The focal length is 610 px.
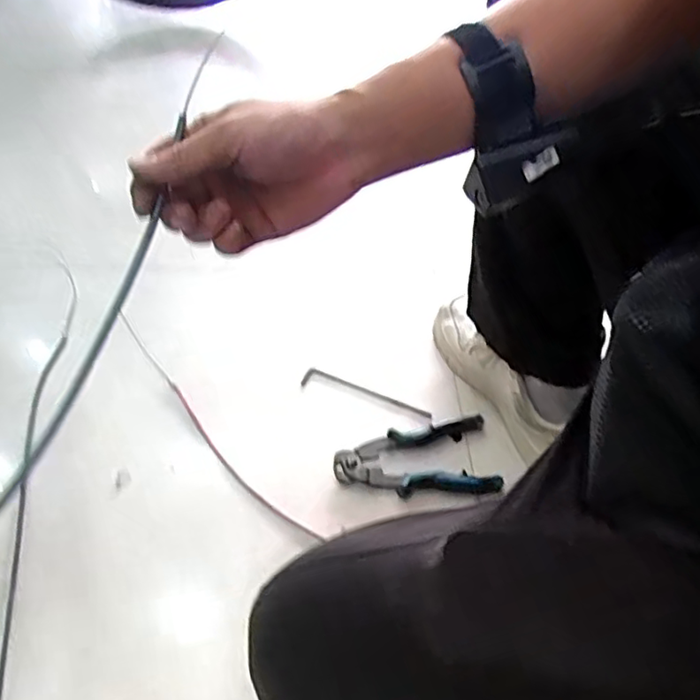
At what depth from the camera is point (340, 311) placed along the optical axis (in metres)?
0.77

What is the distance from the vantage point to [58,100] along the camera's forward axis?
1148 millimetres

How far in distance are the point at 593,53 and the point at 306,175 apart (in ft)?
0.58

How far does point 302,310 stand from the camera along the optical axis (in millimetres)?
751

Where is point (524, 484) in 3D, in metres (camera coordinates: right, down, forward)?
(0.115, 0.089, 0.405)

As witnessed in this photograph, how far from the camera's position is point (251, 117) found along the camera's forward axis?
33.1cm

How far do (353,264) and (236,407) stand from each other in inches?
9.76

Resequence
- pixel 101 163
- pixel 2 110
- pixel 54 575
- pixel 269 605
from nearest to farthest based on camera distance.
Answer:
pixel 269 605
pixel 54 575
pixel 2 110
pixel 101 163

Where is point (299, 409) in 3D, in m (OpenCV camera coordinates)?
(-0.067, 0.078, 0.803)

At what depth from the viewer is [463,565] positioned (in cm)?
37.6

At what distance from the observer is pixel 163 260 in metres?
0.64

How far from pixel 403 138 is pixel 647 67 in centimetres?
14.8

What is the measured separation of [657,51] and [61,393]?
2.316 feet

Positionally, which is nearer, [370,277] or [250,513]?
[250,513]

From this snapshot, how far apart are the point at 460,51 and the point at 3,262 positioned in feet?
2.37

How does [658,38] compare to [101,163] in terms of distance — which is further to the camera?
[101,163]

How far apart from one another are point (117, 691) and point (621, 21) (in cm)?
65.0

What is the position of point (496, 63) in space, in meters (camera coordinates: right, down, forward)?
(0.081, -0.159, 0.339)

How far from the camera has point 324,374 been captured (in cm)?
78.4

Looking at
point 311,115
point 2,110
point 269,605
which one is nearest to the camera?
point 311,115

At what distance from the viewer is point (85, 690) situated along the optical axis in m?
0.56

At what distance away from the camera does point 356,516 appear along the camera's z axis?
0.65m
